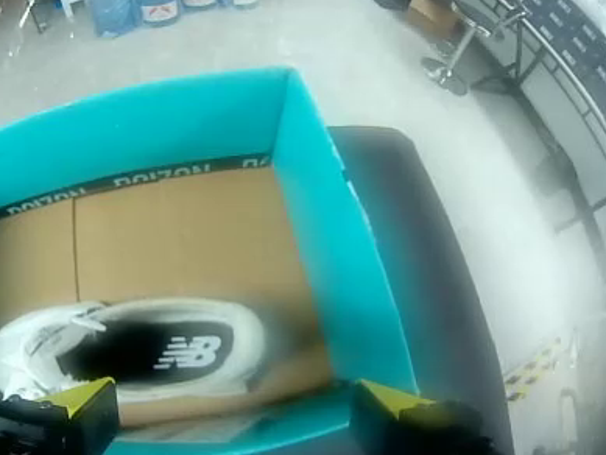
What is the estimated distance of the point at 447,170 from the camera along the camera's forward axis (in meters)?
1.61

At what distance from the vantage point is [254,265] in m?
0.35

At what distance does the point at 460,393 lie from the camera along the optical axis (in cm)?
34.9

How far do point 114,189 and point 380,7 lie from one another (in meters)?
2.87

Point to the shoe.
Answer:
(126, 343)

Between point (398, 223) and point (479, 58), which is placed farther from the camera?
point (479, 58)

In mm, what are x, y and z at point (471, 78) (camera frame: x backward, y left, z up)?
(-2102, -1329, 1146)

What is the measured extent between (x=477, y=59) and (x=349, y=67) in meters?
1.47

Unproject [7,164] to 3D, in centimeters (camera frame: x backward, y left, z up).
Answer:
(-23.0, 29.3, 7.7)

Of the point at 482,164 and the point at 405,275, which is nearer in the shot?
the point at 405,275

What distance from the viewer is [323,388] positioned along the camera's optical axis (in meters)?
0.31

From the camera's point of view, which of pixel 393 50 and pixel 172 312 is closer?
pixel 172 312

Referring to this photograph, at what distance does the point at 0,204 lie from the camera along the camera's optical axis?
0.891 feet

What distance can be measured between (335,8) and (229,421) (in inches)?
104.53

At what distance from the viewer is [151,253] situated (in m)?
0.33

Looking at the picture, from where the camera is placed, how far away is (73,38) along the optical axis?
1.52m

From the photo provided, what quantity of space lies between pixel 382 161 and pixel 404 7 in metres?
2.74

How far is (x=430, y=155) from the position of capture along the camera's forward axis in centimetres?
162.2
